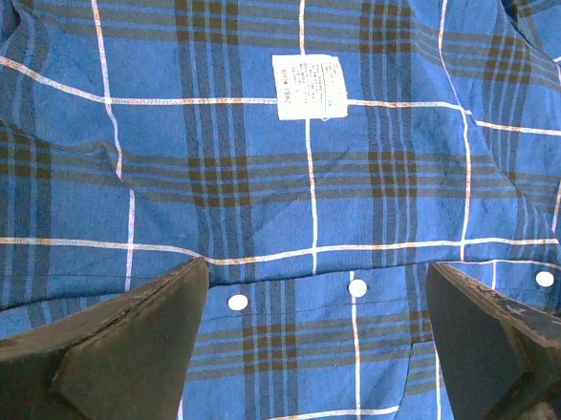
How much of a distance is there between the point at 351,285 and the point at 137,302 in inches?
8.31

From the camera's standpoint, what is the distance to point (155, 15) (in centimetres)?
26.5

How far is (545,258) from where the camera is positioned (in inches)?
12.22

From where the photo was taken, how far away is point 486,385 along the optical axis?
9.0cm

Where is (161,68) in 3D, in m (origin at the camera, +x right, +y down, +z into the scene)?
(-0.074, -0.089, 0.269)

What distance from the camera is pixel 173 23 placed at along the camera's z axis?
0.268 metres

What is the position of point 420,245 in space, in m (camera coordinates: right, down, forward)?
(0.108, 0.027, 0.306)

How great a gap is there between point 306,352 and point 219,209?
0.119m

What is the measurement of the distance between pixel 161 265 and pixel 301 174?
0.111m

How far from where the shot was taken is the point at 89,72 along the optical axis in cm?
26.1

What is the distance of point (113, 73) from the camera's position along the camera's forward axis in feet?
0.867

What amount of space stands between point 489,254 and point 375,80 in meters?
0.166

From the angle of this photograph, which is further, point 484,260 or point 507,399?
point 484,260

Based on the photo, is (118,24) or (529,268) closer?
(118,24)

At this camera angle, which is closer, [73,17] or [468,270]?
[73,17]

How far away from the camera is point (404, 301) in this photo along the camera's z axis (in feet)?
0.989

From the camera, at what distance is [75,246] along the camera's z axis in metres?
0.263

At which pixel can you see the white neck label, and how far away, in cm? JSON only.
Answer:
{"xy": [310, 86], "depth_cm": 28.8}
